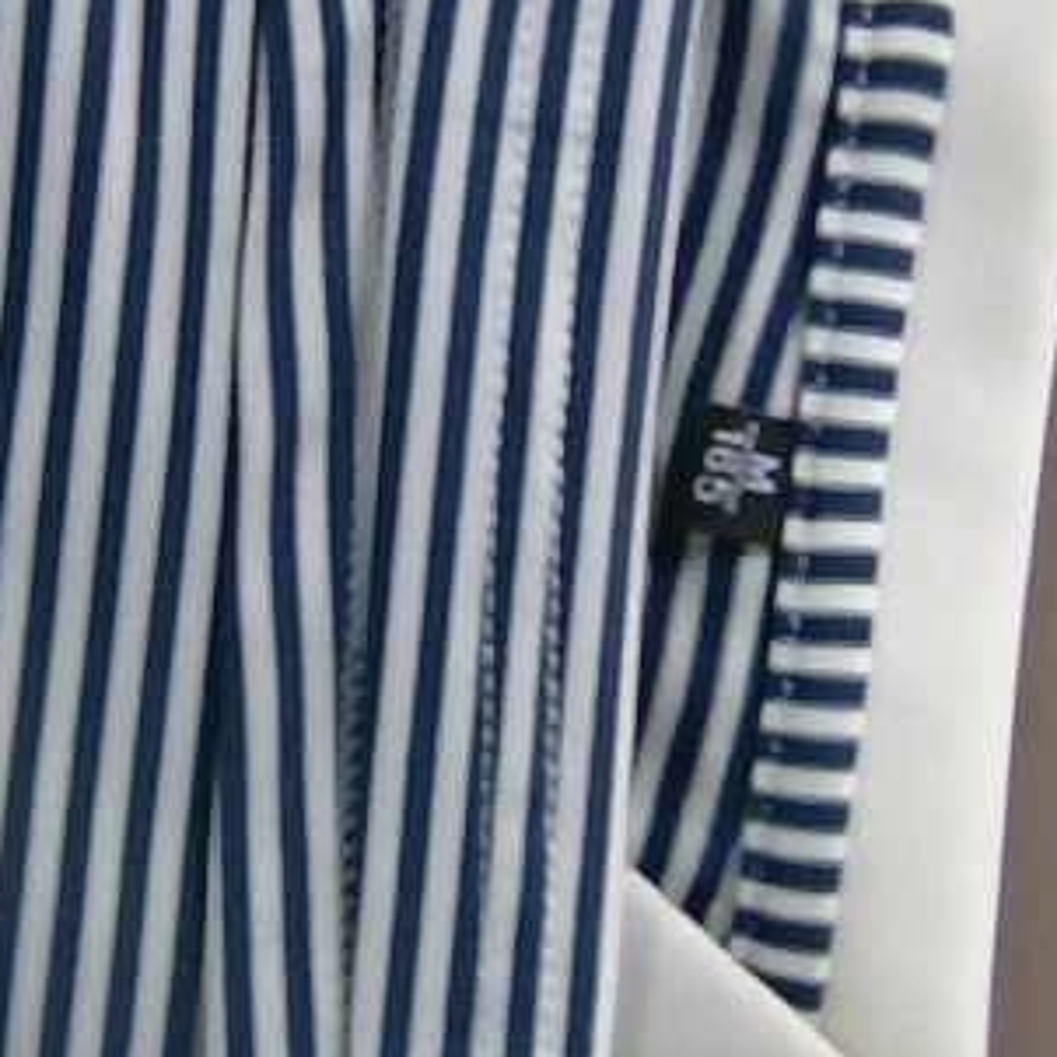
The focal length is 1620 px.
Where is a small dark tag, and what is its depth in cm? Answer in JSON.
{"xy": [726, 470], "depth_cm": 17.5}
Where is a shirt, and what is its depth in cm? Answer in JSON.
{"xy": [12, 260], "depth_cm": 16.4}
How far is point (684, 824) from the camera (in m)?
0.176
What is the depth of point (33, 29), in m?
0.164
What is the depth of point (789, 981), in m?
0.174
